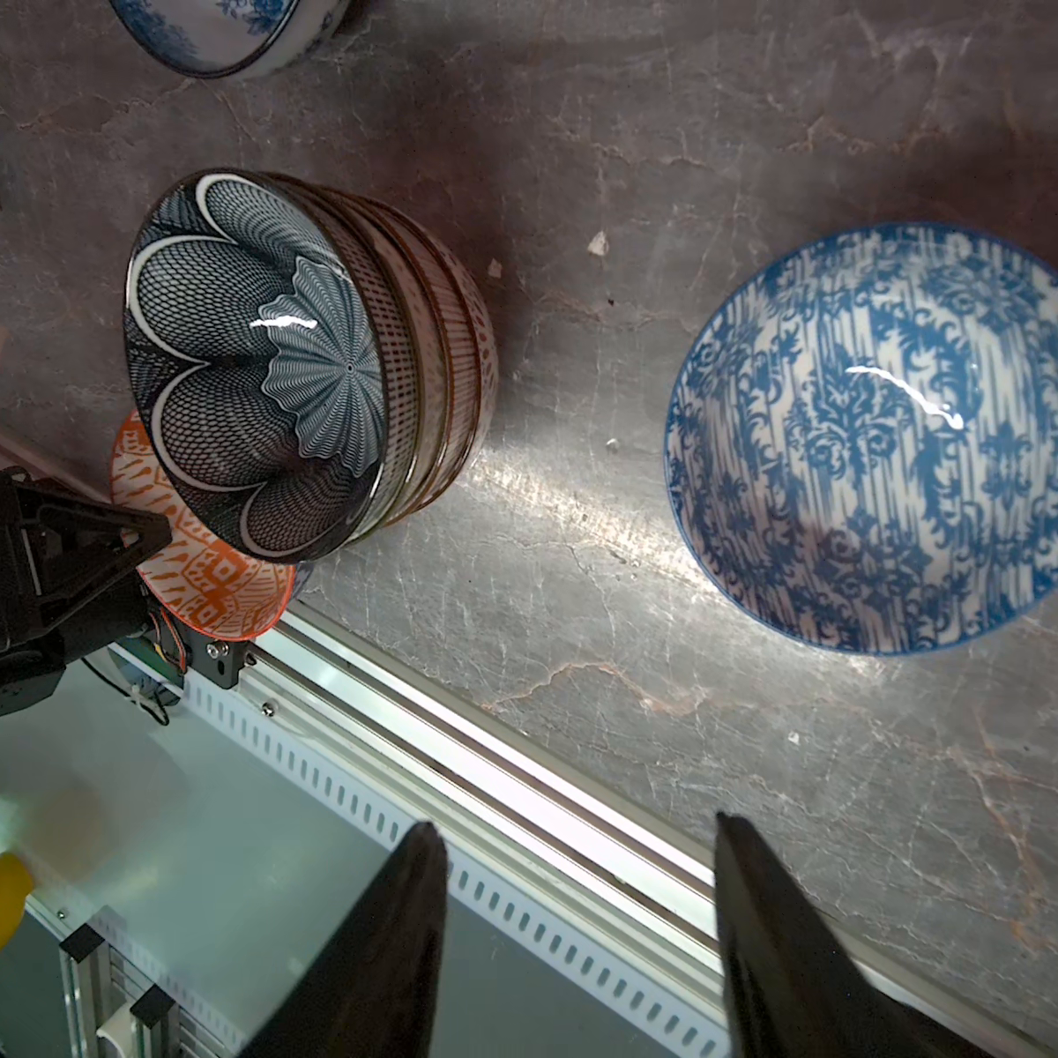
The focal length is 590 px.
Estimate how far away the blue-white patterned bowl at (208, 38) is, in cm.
23.2
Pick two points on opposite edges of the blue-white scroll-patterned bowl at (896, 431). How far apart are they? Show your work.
True size ≈ 11.5 cm
Edges: (868, 229), (923, 651)
Apparent size = √((923 − 868)² + (651 − 229)²) = 426 px
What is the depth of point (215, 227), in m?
0.192
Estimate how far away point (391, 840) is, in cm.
39.5
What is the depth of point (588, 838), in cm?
33.0
